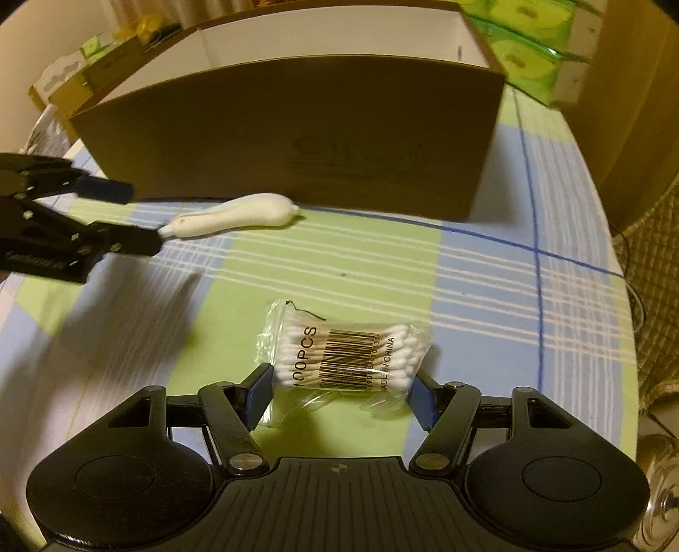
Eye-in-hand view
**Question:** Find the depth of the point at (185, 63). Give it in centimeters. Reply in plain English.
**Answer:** Along the camera's viewing axis, the point at (185, 63) is 27.6 centimetres out.

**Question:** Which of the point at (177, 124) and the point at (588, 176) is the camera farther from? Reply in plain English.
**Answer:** Of the pair the point at (177, 124) and the point at (588, 176), the one farther out is the point at (588, 176).

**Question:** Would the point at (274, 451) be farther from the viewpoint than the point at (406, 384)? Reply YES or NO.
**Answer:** YES

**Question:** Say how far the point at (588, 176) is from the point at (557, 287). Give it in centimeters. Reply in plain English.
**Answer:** Between the point at (588, 176) and the point at (557, 287), the distance is 15.5 centimetres.

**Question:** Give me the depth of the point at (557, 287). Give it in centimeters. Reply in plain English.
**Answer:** From where the picture was taken, the point at (557, 287) is about 17.6 centimetres away.

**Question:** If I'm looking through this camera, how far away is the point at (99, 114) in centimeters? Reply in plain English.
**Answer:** The depth of the point at (99, 114) is 16.3 centimetres.

